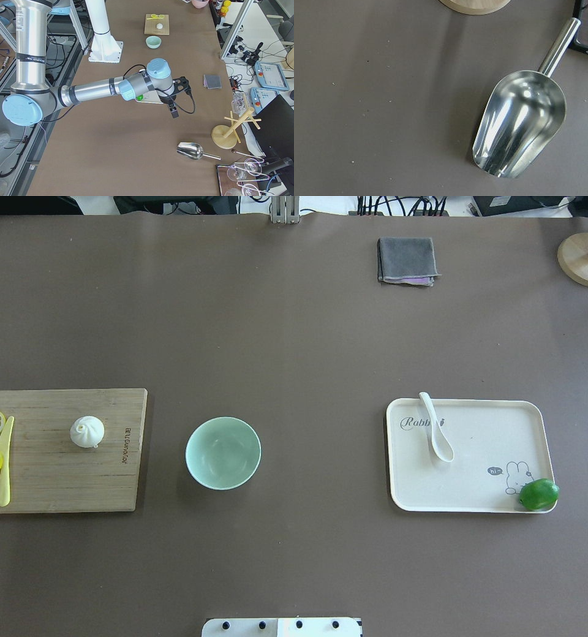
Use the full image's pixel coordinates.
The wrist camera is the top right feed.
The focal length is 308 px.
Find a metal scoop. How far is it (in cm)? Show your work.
Position in the image: (521, 124)
Endpoints: (490, 174), (576, 18)
Apparent size = sqrt((576 - 490)^2 + (174 - 18)^2) = 178 px
True size: about 24.1 cm
Distance from the camera = focal length * true size / apparent size = 308 * 24.1 / 178 = 41.7 cm
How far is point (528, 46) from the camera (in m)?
0.469
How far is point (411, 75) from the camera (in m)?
0.450
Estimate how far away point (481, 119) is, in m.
0.436
